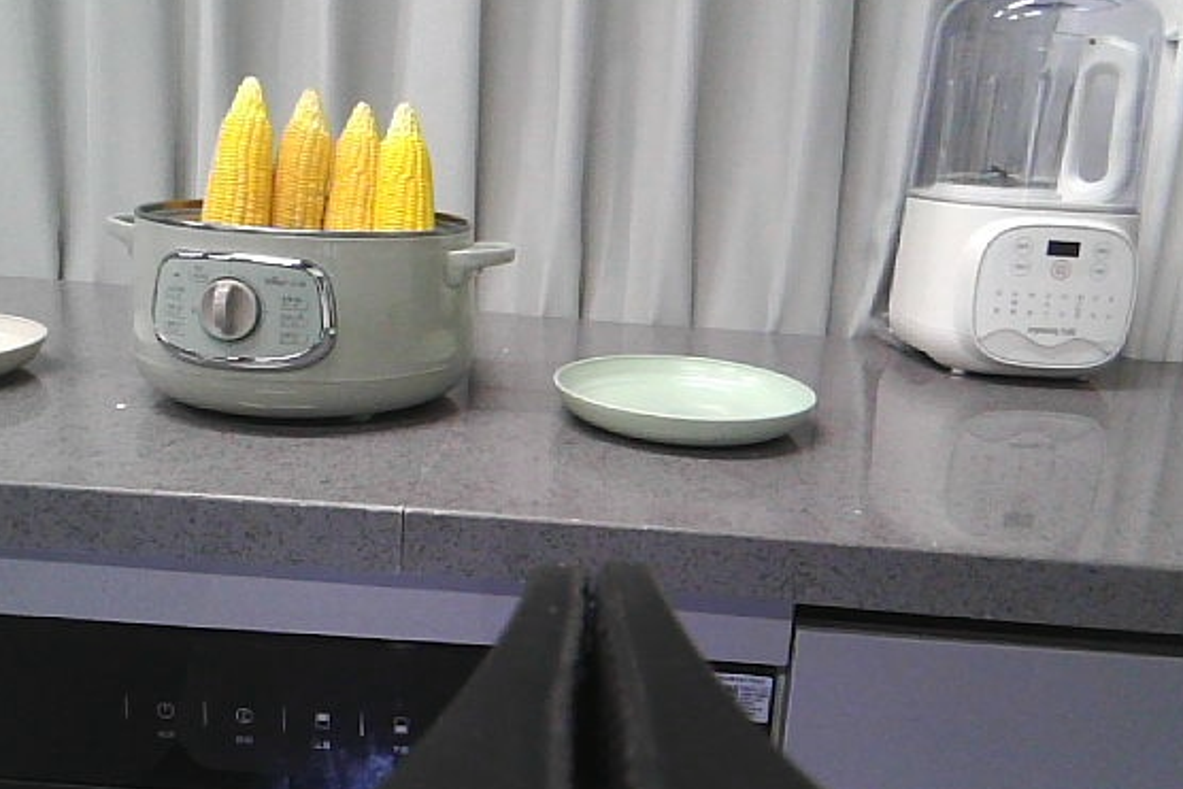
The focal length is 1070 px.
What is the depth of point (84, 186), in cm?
121.8
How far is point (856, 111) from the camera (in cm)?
116.8
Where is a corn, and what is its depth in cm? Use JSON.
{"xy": [243, 158], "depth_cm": 80.3}
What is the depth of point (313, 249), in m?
0.678
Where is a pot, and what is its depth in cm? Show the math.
Pixel: (258, 322)
Edges: (132, 303), (472, 322)
Span in pixels = √((472 - 132)² + (322 - 303)²) = 341 px
Real span ≈ 22.9 cm
Depth = focal length × real span / span in pixels = 1070 × 22.9 / 341 = 71.9 cm
